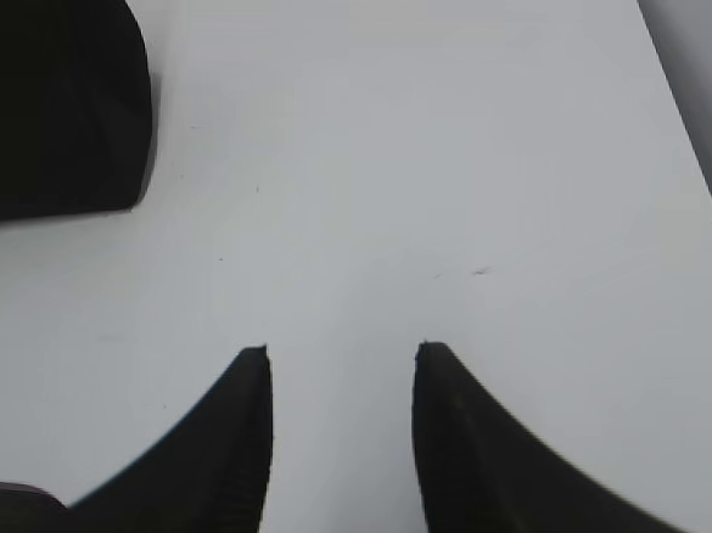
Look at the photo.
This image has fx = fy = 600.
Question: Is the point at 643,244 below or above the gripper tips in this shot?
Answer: above

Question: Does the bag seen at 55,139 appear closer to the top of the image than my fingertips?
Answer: yes

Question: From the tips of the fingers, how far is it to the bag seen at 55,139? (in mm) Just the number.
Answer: 314

